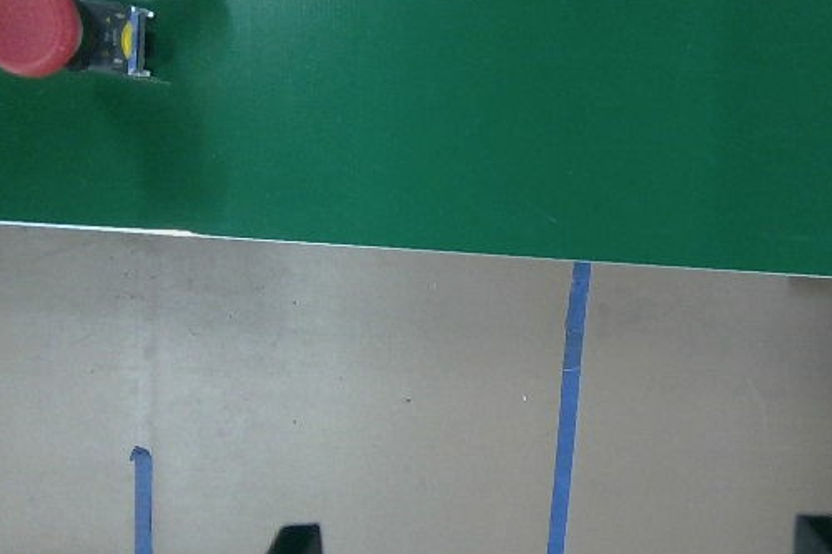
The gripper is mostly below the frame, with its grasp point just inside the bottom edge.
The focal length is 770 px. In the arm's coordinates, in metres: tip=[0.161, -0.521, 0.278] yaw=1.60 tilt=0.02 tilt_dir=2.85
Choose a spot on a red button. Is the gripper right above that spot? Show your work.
Red button: pixel (24, 20)
Spot straight below the gripper: (518, 321)
Gap right in the image: about -0.183 m
Gap up in the image: about 0.139 m
Image right, in the arm's axes = (cos(yaw), sin(yaw)) = (cos(1.60), sin(1.60)) = (-0.029, 1.000)
Image up, in the arm's axes = (-sin(yaw), cos(yaw)) = (-1.000, -0.029)
Move = gap right * image right + gap up * image up = -0.183 * (-0.029, 1.000) + 0.139 * (-1.000, -0.029) = (-0.134, -0.187) m
New position = tip + move = (0.161, -0.521) + (-0.134, -0.187) = (0.027, -0.708) m
Distance to move = sqrt((-0.134)^2 + (-0.187)^2) = 0.230 m
Lined up (within 0.02 m)? 0.230 >= 0.02, so no
